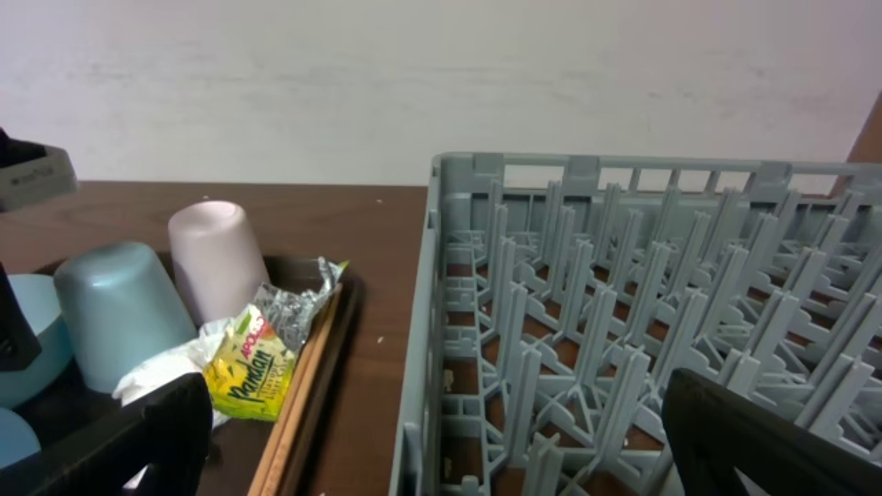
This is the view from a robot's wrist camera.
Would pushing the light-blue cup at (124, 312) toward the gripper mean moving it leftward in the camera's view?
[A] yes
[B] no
B

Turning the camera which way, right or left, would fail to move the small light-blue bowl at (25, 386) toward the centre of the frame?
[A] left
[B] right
B

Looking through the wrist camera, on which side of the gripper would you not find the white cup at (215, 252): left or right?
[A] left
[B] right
B

